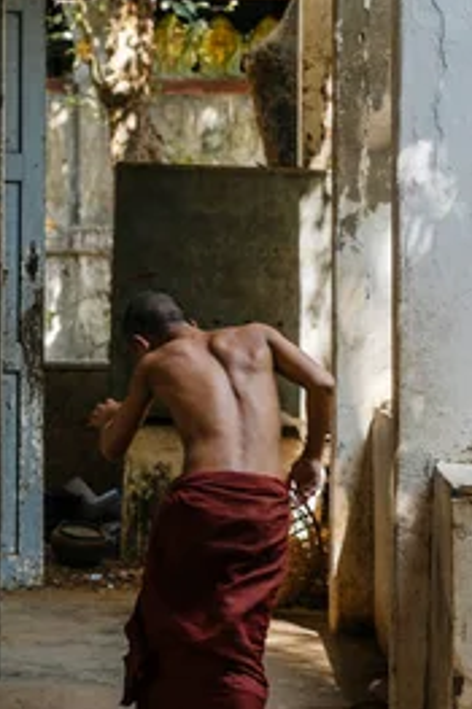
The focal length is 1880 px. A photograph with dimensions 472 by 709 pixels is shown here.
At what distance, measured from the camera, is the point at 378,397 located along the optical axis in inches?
346

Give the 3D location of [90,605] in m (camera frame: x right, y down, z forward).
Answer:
(-0.77, 1.33, 9.91)

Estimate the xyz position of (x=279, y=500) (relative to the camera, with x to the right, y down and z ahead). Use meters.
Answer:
(0.14, 0.47, 6.02)

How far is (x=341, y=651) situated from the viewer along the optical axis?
8.71 meters

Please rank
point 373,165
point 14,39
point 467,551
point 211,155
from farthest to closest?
point 211,155 → point 14,39 → point 373,165 → point 467,551

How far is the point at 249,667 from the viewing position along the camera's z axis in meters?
5.77

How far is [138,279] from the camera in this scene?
1070cm

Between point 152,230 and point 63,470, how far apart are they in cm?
249

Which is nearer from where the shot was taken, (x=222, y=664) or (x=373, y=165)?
(x=222, y=664)

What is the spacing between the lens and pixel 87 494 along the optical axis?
11.9m

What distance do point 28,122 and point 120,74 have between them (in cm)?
563

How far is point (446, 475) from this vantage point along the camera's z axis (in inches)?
222

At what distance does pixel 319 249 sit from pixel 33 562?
2.38 m

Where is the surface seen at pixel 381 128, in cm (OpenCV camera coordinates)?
(67, -104, 864)

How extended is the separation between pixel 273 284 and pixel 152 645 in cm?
494

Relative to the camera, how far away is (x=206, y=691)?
5.72 m

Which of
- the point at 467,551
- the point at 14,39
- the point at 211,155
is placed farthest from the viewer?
the point at 211,155

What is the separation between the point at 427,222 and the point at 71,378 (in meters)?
7.26

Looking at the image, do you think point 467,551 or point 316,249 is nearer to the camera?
point 467,551

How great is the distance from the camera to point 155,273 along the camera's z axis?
10.7 metres

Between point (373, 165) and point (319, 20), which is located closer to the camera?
point (373, 165)

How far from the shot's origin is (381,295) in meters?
8.60

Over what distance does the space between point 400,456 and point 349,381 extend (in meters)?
2.81
